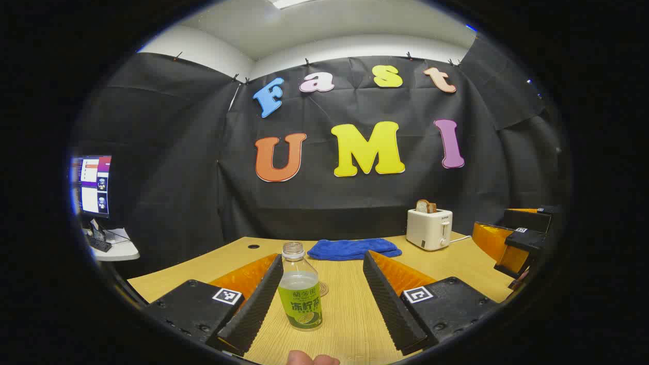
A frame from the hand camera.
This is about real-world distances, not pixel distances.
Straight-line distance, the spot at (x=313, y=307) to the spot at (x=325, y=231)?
56.1 centimetres.

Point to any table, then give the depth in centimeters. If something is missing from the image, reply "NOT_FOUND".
(x=446, y=261), 33.6 centimetres

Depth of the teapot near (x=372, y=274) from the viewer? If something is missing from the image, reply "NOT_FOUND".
NOT_FOUND

